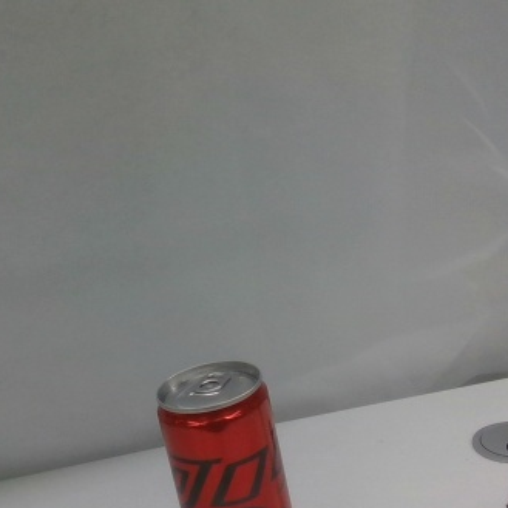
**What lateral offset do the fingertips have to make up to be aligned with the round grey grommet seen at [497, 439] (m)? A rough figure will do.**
0.21 metres to the right

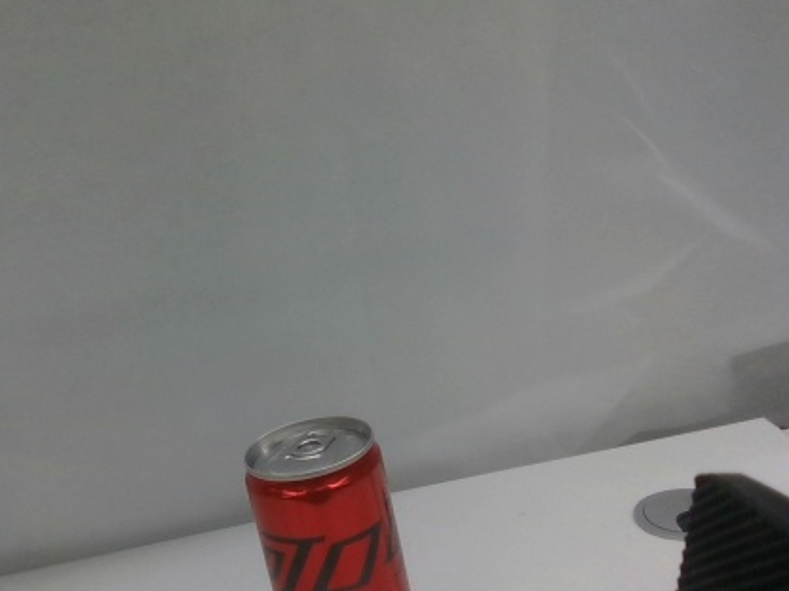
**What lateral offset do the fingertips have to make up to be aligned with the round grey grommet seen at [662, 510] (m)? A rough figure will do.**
0.21 metres to the right

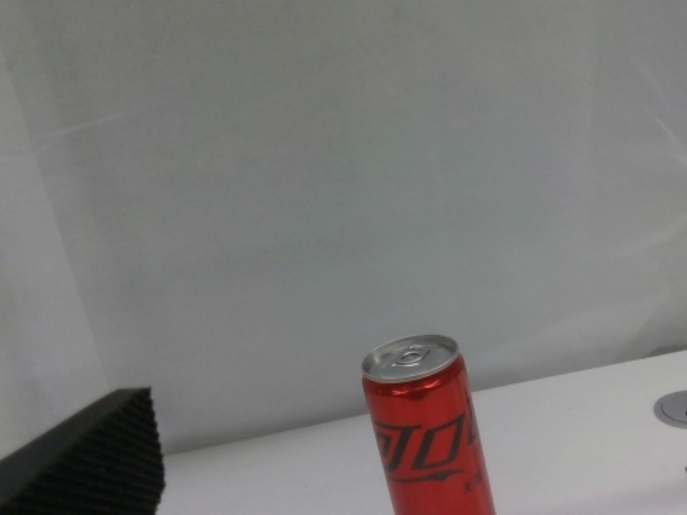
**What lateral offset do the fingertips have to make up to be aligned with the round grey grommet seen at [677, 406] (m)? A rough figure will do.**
0.21 metres to the right

